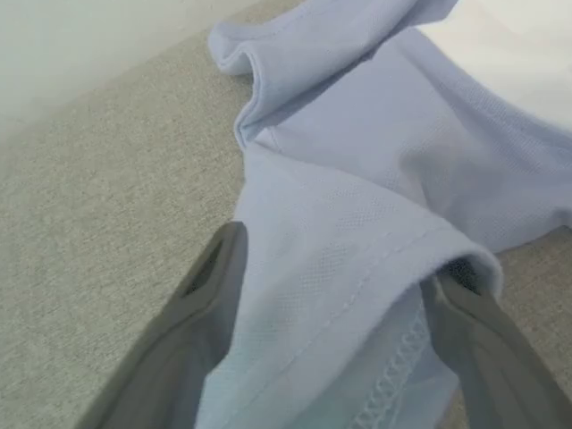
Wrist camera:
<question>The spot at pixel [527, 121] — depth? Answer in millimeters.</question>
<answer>119 mm.</answer>
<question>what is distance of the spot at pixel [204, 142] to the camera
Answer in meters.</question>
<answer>0.216 m.</answer>
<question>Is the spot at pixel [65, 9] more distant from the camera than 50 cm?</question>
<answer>No.</answer>
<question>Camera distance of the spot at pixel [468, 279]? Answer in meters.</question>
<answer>0.087 m.</answer>
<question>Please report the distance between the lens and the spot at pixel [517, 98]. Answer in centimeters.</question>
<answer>12.0 cm.</answer>
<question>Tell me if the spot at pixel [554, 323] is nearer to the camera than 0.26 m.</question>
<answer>Yes.</answer>
